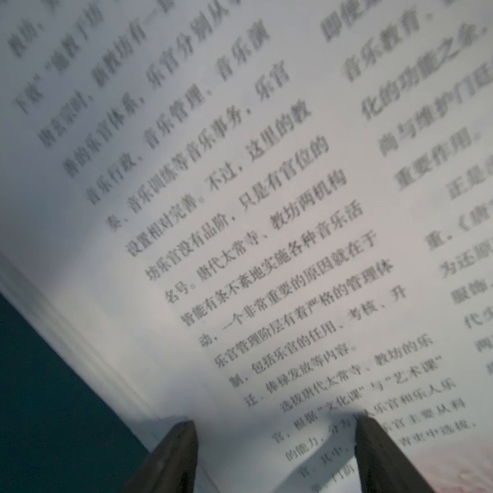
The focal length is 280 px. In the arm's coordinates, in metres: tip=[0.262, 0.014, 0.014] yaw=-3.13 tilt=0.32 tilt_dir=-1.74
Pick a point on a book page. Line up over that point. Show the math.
Book page: pixel (322, 213)
Spot straight below the gripper: (279, 410)
Offset right in the image ≈ 0.010 m
Offset up in the image ≈ 0.063 m
Image right, in the arm's axes = (cos(yaw), sin(yaw)) = (cos(-3.13), sin(-3.13)) = (-1.000, -0.012)
Image up, in the arm's axes = (-sin(yaw), cos(yaw)) = (0.012, -1.000)
Move = offset right * image right + offset up * image up = 0.010 * (-1.000, -0.012) + 0.063 * (0.012, -1.000) = (-0.009, -0.063) m
New position = tip + move = (0.262, 0.014) + (-0.009, -0.063) = (0.253, -0.049) m
Length of the move = sqrt((-0.009)^2 + (-0.063)^2) = 0.064 m
Lined up already (within 0.02 m)? 0.064 >= 0.02, so no
